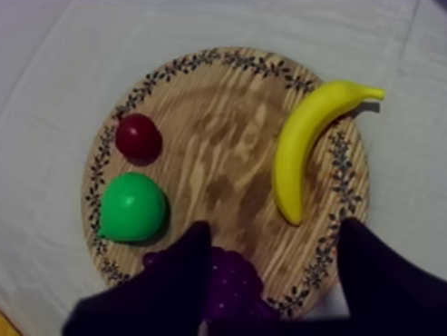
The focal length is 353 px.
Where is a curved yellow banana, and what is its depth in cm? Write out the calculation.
Position in the image: (304, 149)
Edge pixels: (275, 196), (355, 82)
Size in pixels = √((355 - 275)² + (196 - 82)²) = 139 px
Real size ≈ 13.8 cm
Depth = focal length · real size / size in pixels = 353 · 13.8 / 139 = 35.0 cm
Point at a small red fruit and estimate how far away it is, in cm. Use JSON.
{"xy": [138, 136], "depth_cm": 36.3}
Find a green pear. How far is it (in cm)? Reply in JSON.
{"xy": [131, 205], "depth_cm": 32.6}
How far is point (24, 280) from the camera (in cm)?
38.6
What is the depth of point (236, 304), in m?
0.291
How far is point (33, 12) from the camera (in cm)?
48.3
